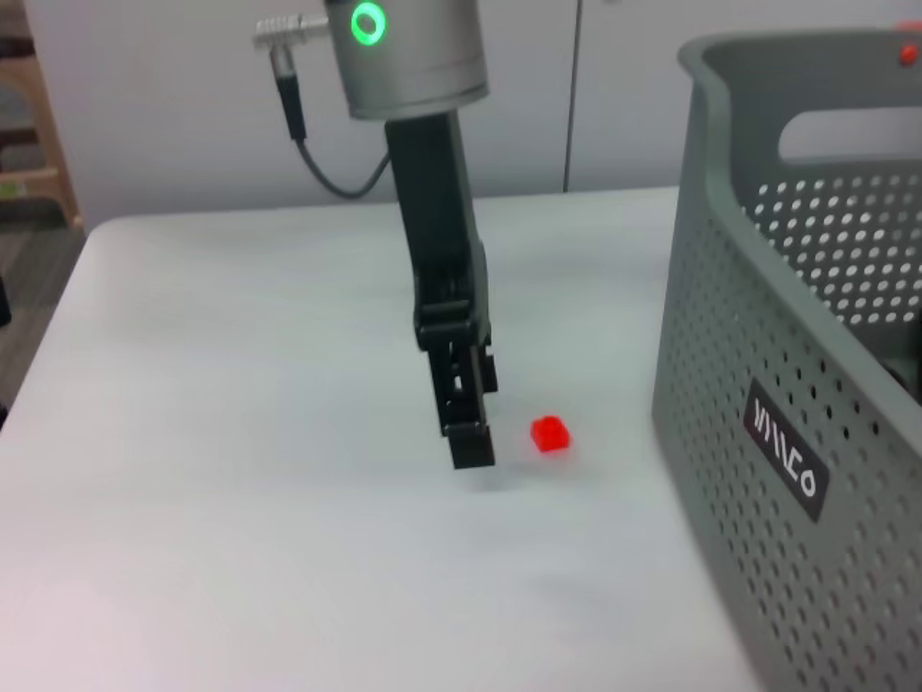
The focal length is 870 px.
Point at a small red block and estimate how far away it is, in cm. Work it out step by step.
Position in the image: (549, 431)
Endpoints: (542, 418), (558, 451)
Apparent size = √((558 - 542)² + (451 - 418)²) = 37 px
Real size ≈ 1.8 cm
Depth = focal length × real size / apparent size = 870 × 1.8 / 37 = 42.3 cm
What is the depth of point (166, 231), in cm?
64.5
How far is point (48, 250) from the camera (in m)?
2.093
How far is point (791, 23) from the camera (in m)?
0.676
